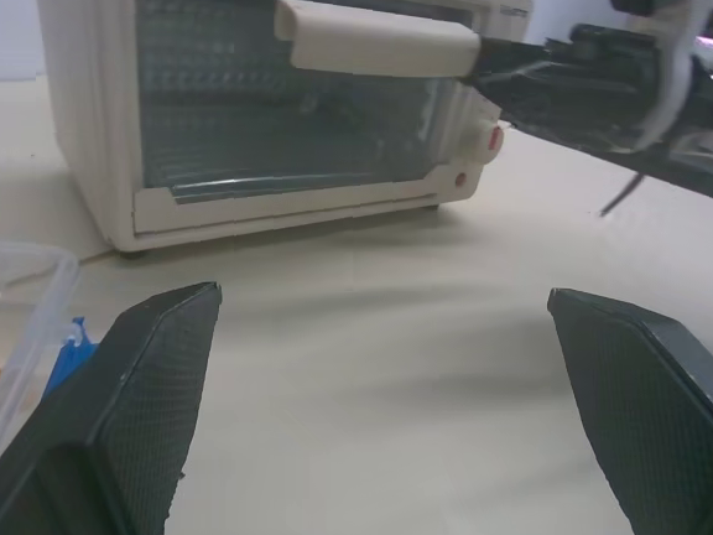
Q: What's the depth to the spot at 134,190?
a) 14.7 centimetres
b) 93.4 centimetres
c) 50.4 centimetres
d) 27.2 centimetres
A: d
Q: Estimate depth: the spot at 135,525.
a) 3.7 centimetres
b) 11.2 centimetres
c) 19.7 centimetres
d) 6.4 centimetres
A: d
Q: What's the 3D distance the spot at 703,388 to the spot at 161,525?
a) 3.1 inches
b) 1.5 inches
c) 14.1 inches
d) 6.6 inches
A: a
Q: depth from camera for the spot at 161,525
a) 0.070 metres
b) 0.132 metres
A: a
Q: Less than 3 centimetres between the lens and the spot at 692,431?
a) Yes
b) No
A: b
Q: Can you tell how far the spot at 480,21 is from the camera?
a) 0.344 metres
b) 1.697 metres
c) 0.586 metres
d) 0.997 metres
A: a
